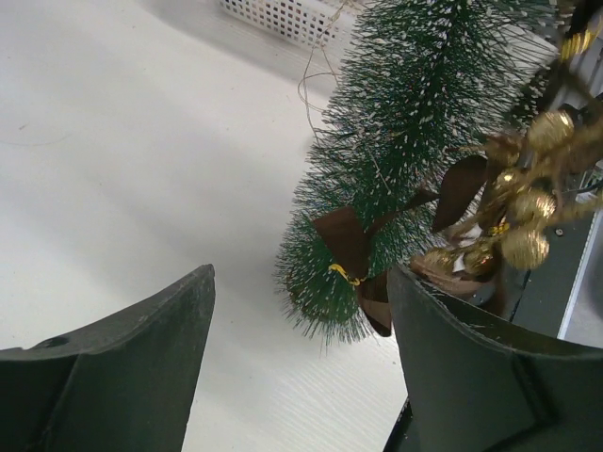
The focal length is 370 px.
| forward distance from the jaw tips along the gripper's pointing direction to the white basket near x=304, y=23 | 42.7 cm. |
